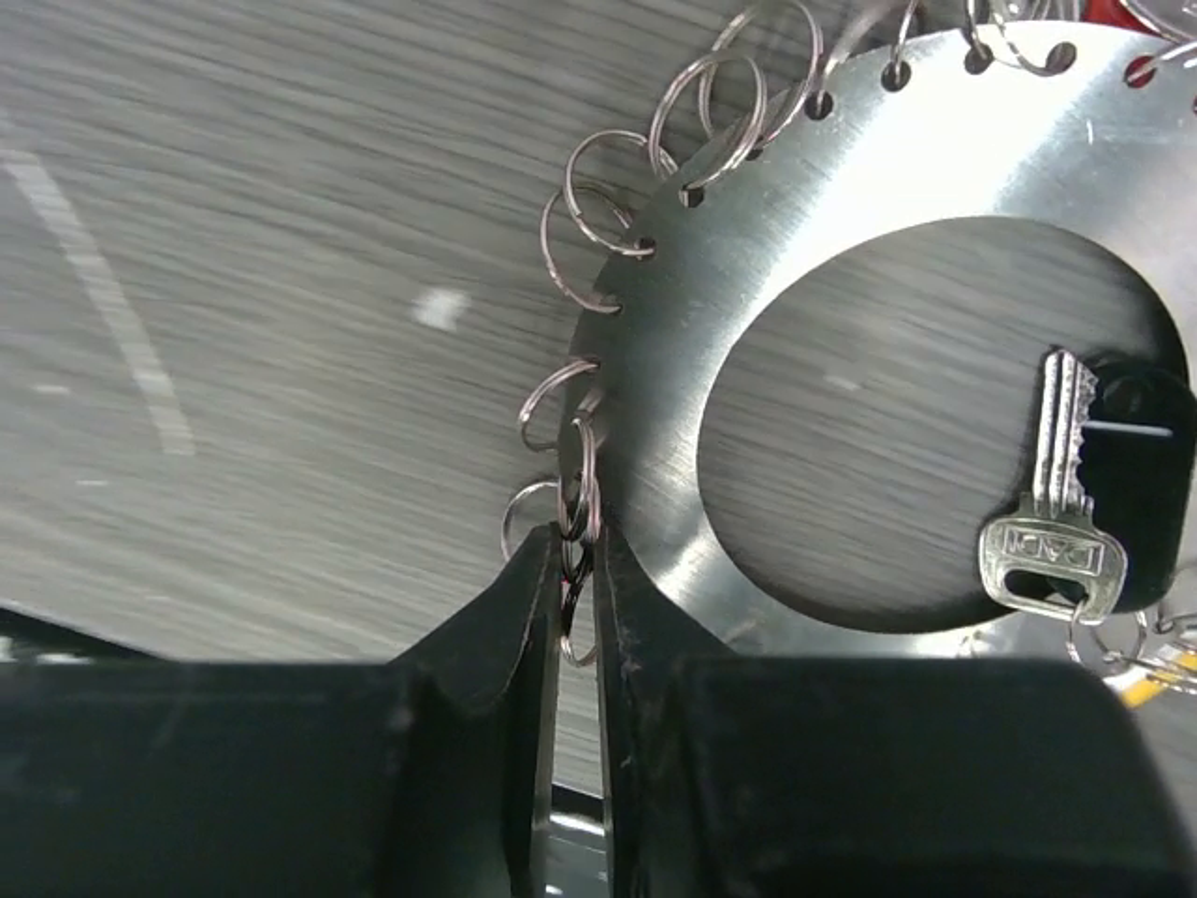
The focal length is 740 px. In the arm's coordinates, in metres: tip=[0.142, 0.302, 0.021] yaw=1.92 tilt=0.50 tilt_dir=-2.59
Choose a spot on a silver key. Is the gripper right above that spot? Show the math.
Silver key: pixel (1050, 537)
Where the gripper would land: (579, 537)
Offset right in the picture: about 0.095 m
Offset up in the picture: about 0.001 m
Picture right, in the arm's axes = (cos(yaw), sin(yaw)) = (cos(1.92), sin(1.92)) = (-0.342, 0.940)
Picture up, in the arm's axes = (-sin(yaw), cos(yaw)) = (-0.940, -0.342)
Move = offset right * picture right + offset up * picture up = 0.095 * (-0.342, 0.940) + 0.001 * (-0.940, -0.342) = (-0.033, 0.089) m
Goal = tip + move = (0.142, 0.302) + (-0.033, 0.089) = (0.109, 0.391) m
Length of the move = sqrt((-0.033)^2 + 0.089^2) = 0.095 m
Lined up (within 0.02 m)? 0.095 >= 0.02, so no
